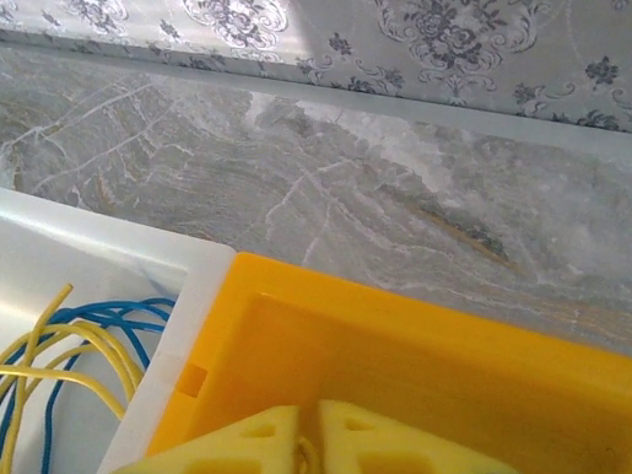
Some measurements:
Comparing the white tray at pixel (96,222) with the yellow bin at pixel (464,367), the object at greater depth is the white tray.
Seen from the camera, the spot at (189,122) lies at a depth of 270 millimeters.
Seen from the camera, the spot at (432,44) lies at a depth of 214 millimeters.
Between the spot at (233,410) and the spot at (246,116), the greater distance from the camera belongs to the spot at (246,116).
